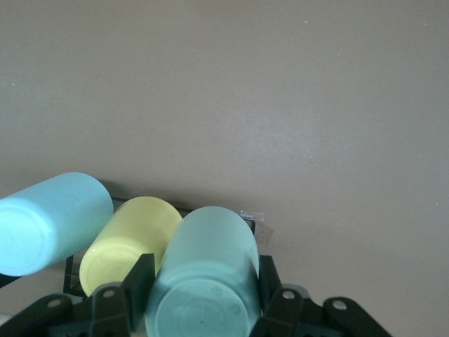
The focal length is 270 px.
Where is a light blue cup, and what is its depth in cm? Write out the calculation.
Position in the image: (52, 219)
Edge pixels: (34, 185), (65, 258)
Size in the image = sqrt((65 - 34)^2 + (258 - 185)^2) = 79 px
True size ≈ 6.2 cm
Depth = focal length * true size / size in the image = 270 * 6.2 / 79 = 21.2 cm
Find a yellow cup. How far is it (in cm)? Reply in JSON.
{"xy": [141, 228], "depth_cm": 20.9}
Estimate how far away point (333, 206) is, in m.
0.35
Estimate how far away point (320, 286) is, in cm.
34.9
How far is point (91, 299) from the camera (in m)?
0.11
